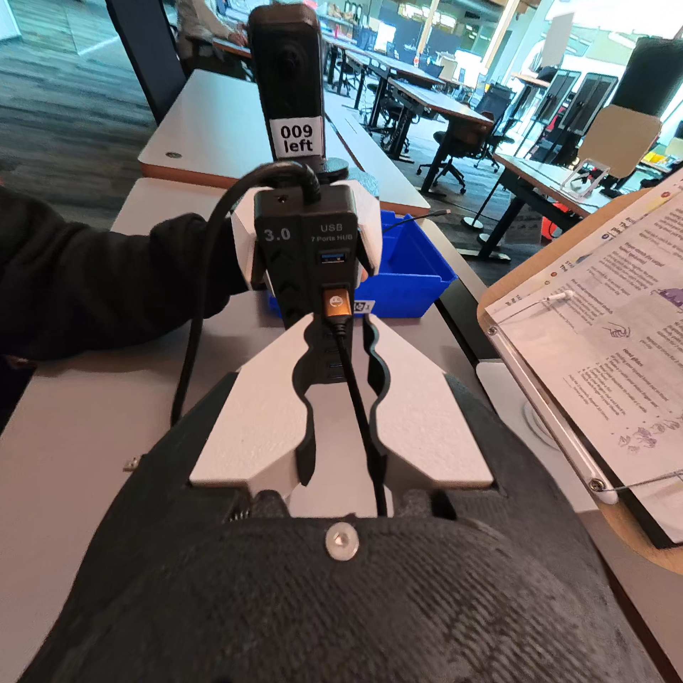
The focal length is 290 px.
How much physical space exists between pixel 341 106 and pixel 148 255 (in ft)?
5.980

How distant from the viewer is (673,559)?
0.231m

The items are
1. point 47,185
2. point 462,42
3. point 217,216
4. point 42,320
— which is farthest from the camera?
point 462,42

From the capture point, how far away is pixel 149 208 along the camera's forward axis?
1.831 feet

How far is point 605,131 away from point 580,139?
286.9cm

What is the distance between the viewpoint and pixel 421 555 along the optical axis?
0.157 ft

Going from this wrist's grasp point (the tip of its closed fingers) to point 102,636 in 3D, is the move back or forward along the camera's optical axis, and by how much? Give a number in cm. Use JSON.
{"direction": "back", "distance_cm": 11.3}

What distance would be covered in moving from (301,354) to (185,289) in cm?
25.1

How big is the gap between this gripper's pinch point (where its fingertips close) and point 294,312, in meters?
0.031

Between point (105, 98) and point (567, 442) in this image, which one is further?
point (105, 98)

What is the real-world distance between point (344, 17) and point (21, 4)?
4.447 m

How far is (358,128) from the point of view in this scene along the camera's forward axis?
1.332 meters

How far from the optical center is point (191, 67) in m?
2.204

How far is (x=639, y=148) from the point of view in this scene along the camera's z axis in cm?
130.4

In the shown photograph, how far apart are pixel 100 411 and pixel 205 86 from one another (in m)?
1.468

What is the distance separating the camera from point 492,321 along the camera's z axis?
395 mm

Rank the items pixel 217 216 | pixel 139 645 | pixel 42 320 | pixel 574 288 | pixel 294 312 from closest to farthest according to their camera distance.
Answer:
pixel 139 645 < pixel 217 216 < pixel 294 312 < pixel 42 320 < pixel 574 288

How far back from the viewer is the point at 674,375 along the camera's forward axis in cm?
26.0

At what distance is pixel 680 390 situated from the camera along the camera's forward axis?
0.256 metres

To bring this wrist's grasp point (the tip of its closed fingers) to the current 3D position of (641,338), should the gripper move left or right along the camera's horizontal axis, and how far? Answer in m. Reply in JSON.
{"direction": "right", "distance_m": 0.297}

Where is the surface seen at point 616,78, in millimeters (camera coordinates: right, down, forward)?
(1769, -1689, 1842)

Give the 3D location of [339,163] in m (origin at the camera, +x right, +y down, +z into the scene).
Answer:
(-0.001, -0.136, 0.219)

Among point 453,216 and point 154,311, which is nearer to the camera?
point 154,311

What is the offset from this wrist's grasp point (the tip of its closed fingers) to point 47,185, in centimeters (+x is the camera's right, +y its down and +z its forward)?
(-180.3, -94.4, 160.4)

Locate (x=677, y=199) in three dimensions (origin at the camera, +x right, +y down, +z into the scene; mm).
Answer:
(350, -148, 298)

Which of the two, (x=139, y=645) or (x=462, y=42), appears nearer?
(x=139, y=645)

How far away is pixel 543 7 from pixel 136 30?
7.053m
